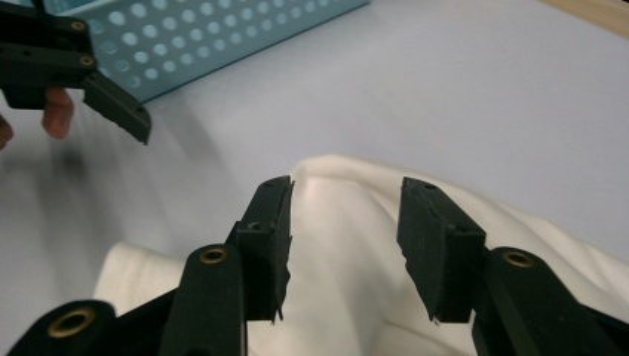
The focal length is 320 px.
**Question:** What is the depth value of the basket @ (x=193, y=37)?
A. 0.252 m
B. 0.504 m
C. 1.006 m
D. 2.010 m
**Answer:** A

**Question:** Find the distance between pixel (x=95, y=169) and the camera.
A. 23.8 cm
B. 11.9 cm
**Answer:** A

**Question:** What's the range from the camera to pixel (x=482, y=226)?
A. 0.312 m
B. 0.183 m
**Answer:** B

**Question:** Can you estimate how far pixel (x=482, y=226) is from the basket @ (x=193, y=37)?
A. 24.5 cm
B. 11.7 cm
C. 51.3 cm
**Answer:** A

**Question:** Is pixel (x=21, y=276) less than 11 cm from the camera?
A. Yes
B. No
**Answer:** B

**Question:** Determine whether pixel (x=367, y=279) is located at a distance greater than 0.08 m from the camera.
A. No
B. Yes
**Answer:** B

